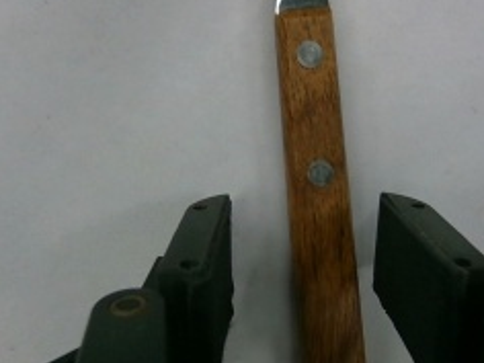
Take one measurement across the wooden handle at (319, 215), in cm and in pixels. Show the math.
Physical size ≈ 1.4 cm
Edges: (290, 218), (349, 213)
Apparent size = sqrt((349 - 290)^2 + (218 - 213)^2) = 59 px
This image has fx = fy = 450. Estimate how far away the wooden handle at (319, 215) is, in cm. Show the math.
Depth = focal length * physical size / apparent size = 450 * 1.4 / 59 = 10.7 cm
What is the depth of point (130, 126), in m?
0.113
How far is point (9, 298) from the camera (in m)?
0.113
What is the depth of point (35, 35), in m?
0.111
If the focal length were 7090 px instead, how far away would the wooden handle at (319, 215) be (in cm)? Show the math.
Depth = focal length * physical size / apparent size = 7090 * 1.4 / 59 = 168.2 cm
